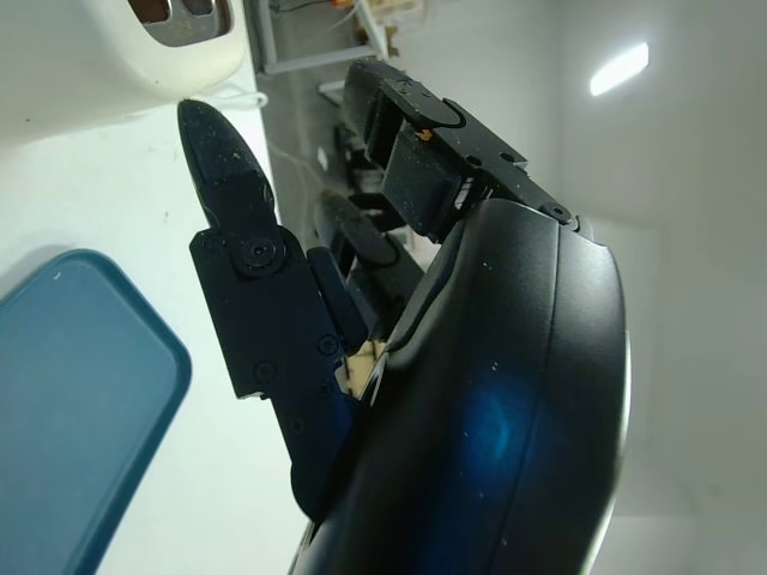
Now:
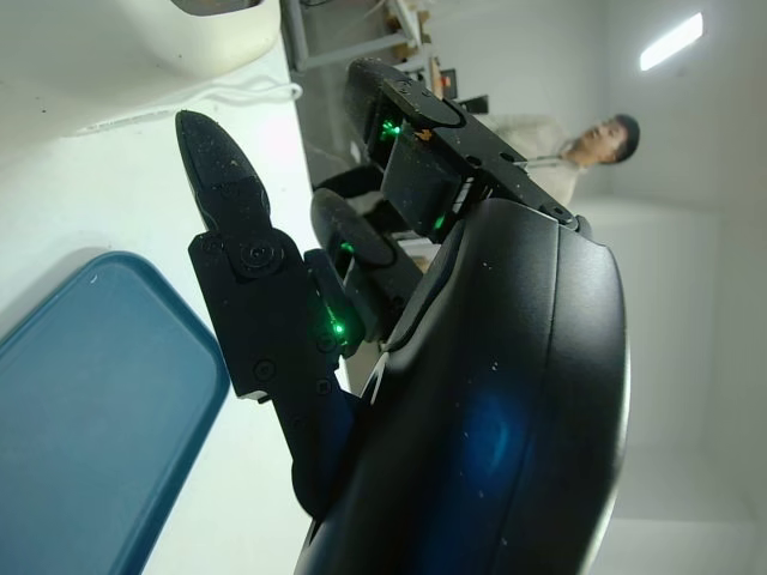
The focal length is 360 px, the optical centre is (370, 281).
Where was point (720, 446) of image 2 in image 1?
[662, 445]
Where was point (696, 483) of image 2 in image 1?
[641, 480]
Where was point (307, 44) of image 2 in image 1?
[276, 49]
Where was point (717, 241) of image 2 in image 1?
[657, 254]
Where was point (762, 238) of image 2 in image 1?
[697, 252]
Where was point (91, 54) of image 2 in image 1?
[78, 76]
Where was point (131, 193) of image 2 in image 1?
[95, 193]
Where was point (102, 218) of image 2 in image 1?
[66, 217]
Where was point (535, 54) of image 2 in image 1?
[495, 73]
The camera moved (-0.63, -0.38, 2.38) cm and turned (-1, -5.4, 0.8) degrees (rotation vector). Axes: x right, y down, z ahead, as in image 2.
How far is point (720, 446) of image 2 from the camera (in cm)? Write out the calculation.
In image 1: (662, 445)
Lens distortion: too large to triangulate
Estimated depth: about 325.2 cm
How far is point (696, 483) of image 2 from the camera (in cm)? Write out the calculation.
In image 1: (641, 480)
Lens distortion: too large to triangulate
Estimated depth: about 333.1 cm
